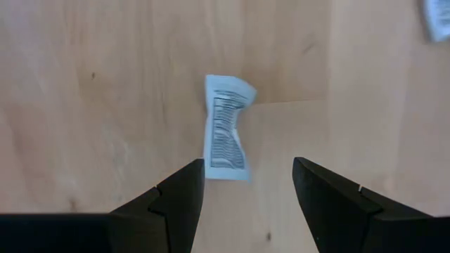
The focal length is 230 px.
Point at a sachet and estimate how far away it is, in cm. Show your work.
Pixel: (226, 130)
Edges: (228, 179), (231, 76)
Size in pixels = sqrt((231 - 228)^2 + (179 - 76)^2) = 103 px
True size: about 6.3 cm
Distance = focal length * true size / size in pixels = 230 * 6.3 / 103 = 14.1 cm
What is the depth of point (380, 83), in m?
0.130
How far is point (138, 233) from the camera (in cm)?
4.4
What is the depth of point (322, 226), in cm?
8.0
